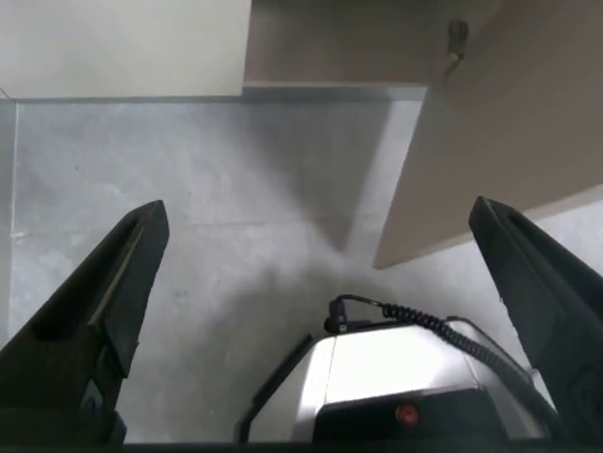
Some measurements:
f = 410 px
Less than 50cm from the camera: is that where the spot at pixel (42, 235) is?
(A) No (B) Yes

(A)

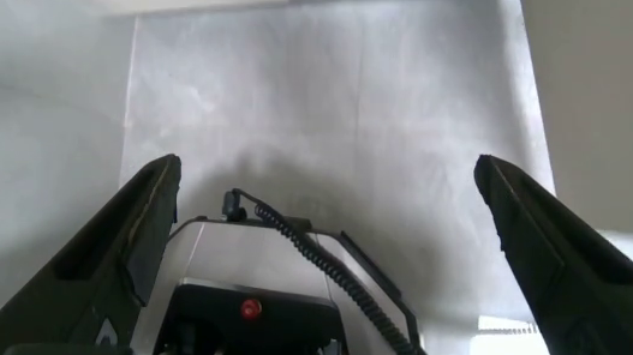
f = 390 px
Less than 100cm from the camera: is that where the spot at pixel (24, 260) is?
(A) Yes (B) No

(A)

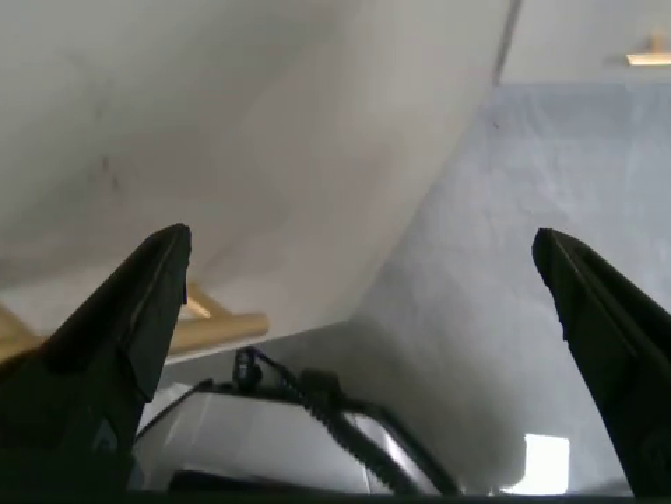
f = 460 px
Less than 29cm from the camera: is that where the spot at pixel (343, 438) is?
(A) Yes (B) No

(B)

